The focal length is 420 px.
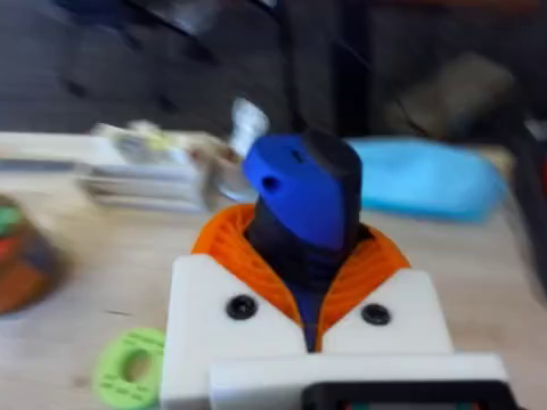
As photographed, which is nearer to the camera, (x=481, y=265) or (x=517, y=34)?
(x=481, y=265)

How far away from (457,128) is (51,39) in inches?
90.02

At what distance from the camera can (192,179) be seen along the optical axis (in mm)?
601

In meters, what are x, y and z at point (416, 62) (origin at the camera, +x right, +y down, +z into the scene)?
(0.736, -0.738, 2.088)

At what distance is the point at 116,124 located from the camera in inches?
78.40

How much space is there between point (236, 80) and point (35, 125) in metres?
0.96

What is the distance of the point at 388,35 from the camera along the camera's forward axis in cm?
225.8

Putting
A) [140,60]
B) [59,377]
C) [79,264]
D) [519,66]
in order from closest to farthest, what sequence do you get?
[59,377], [79,264], [519,66], [140,60]

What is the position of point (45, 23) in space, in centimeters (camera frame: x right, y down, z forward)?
(-137.2, -109.9, 260.6)

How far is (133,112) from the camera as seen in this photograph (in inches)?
80.15

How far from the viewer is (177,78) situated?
7.146 feet

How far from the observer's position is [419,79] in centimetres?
200.2

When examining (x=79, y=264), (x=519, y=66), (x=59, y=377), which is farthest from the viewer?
(x=519, y=66)

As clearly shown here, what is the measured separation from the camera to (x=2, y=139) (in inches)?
29.84

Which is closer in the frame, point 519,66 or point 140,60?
point 519,66

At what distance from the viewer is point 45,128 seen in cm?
200.9

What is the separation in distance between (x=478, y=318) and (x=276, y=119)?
1.56 metres

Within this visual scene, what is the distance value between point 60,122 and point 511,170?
1987 millimetres

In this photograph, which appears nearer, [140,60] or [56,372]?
[56,372]

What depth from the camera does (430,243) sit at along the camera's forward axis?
21.99 inches

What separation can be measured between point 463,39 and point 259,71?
3.681ft

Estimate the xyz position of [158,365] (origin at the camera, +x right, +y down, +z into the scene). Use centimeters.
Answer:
(-12.5, 17.7, 47.4)

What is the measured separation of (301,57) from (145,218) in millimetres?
1908
